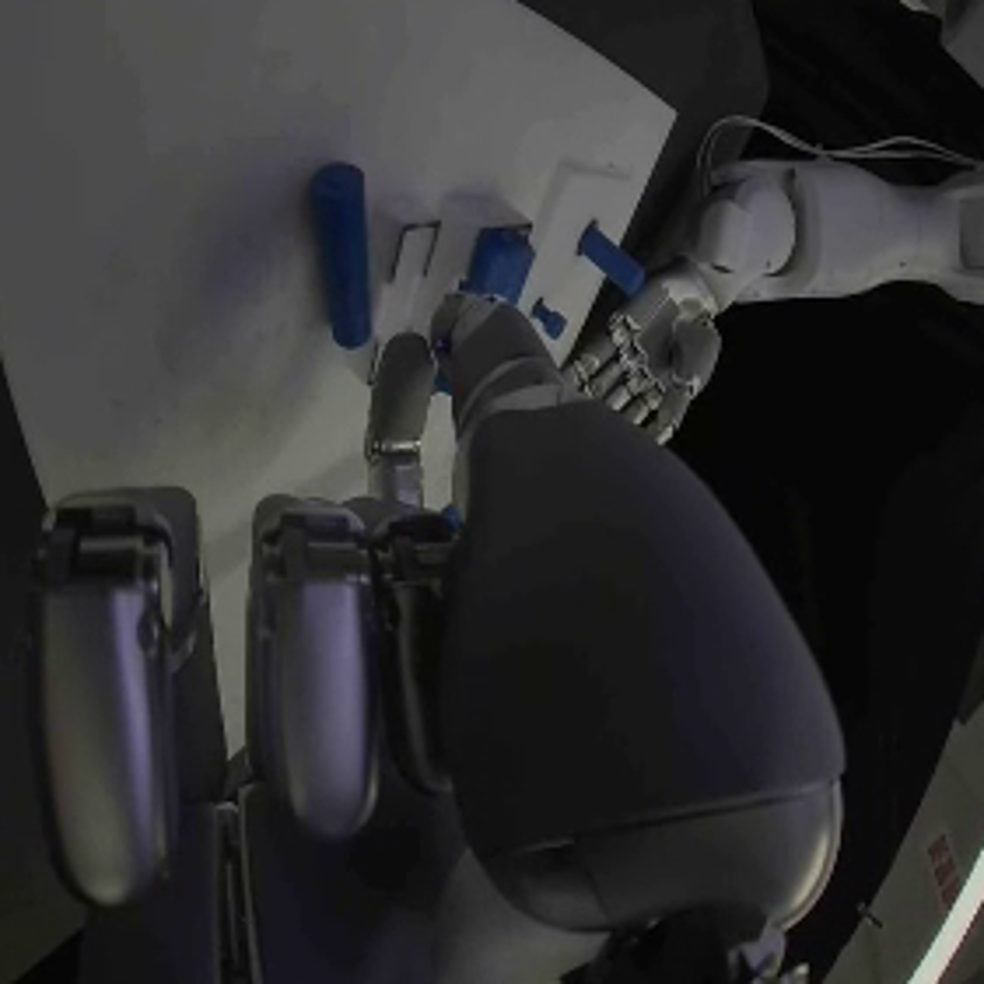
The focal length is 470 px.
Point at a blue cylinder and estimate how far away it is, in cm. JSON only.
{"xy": [334, 190], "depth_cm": 11.9}
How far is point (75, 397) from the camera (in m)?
0.097
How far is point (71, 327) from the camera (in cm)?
8.8
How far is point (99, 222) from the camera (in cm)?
8.2
